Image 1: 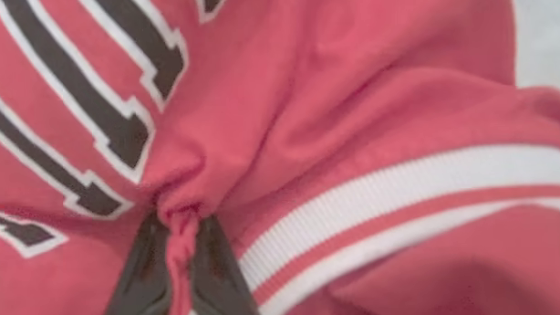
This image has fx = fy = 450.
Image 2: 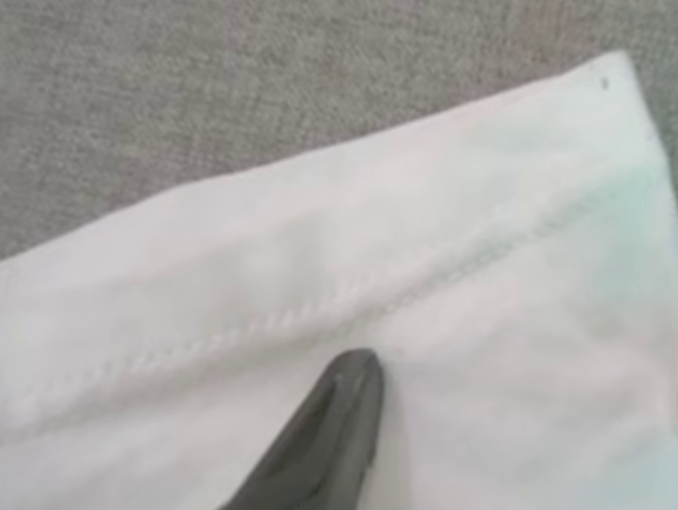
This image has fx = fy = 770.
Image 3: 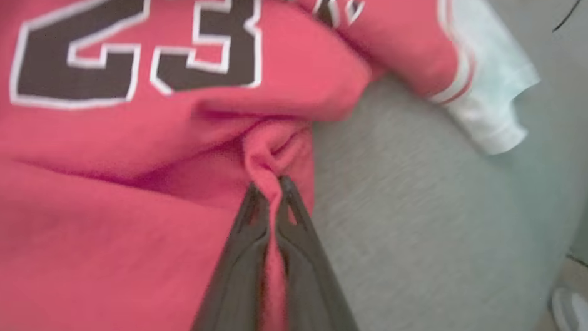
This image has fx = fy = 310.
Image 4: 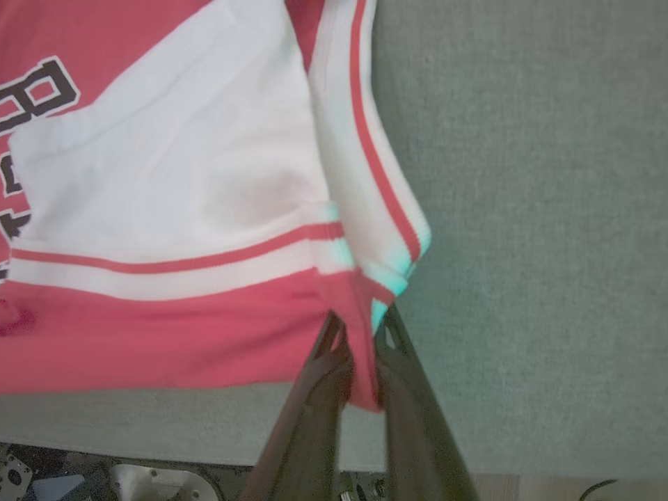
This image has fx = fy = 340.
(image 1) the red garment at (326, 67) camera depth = 9.8 centimeters
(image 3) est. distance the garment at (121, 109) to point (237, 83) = 4.5 centimeters
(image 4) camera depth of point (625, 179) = 13.8 centimeters
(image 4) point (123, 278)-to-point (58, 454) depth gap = 7.0 centimeters
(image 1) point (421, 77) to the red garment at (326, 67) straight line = 2.0 centimeters
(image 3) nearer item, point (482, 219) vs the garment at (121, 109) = The garment at (121, 109)
